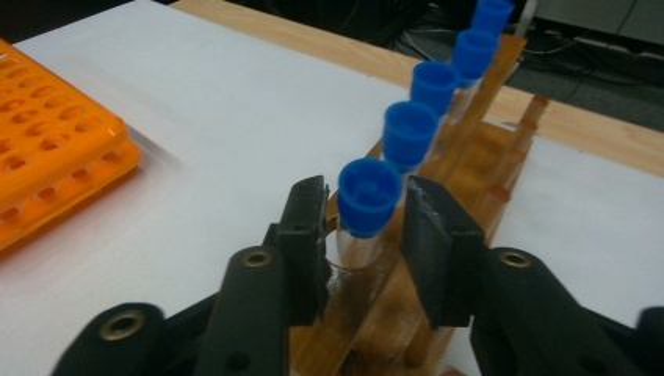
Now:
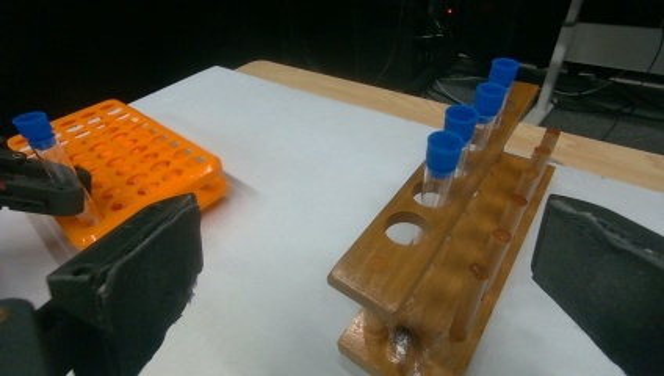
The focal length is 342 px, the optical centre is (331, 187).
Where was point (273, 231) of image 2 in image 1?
[197, 214]
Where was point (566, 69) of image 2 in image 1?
[534, 26]
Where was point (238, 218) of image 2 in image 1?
[154, 197]
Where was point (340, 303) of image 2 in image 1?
hidden
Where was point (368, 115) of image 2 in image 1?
[324, 67]
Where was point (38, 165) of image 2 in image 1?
out of view
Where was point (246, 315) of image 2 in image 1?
hidden
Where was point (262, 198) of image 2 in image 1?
[187, 170]
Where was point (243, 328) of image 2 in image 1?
hidden
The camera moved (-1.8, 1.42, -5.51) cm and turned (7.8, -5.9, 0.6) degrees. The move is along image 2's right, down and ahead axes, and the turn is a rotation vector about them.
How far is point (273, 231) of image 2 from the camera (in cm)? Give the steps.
Match in image 1: (197, 214)
Lens distortion: small
With the camera's turn undone = (197, 214) rotated by (-7.8, 5.9, -0.6) degrees = (235, 261)
Disparity in x = 235 − 273 = -38 px
Pixels from centre = 235 − 331 = -96 px
Depth = (focal length × move right − pixels from centre × move ahead) / disparity = (342 × (-1.8) − (-96) × (-5.51)) / (-38) = (-615.6 − 528.96) / (-38) = -1144.56 / (-38) = 30.1 cm
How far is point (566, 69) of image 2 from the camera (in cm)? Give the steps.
Match in image 1: (534, 26)
Lens distortion: small
With the camera's turn undone = (534, 26) rotated by (-7.8, 5.9, -0.6) degrees = (570, 69)
Disparity in x = 570 − 566 = 4 px, too small to triangulate
Depth by eye ≈ 180.9 cm
